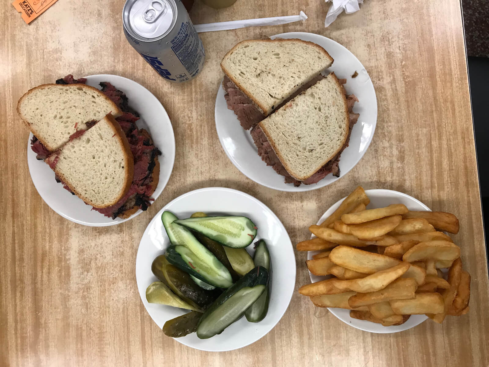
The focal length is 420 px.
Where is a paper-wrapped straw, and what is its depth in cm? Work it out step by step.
Location: (249, 23)
Edge pixels: (195, 29), (306, 17)
Size in pixels = sqrt((306 - 195)^2 + (29 - 17)^2) = 112 px
Real size ≈ 14.4 cm
Depth = focal length * real size / size in pixels = 420 * 14.4 / 112 = 54.0 cm
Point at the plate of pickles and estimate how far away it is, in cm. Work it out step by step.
Location: (215, 269)
Edge pixels: (207, 187), (222, 350)
Size in pixels = sqrt((222 - 207)^2 + (350 - 187)^2) = 164 px
Real size ≈ 19.7 cm
Depth = focal length * real size / size in pixels = 420 * 19.7 / 164 = 50.5 cm
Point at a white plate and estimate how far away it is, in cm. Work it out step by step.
Location: (265, 231)
Edge pixels: (177, 198), (268, 331)
Size in pixels = sqrt((268 - 177)^2 + (331 - 198)^2) = 161 px
Real size ≈ 19.8 cm
Depth = focal length * real size / size in pixels = 420 * 19.8 / 161 = 51.7 cm
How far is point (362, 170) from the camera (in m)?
0.54
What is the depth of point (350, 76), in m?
0.51
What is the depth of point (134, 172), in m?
0.50
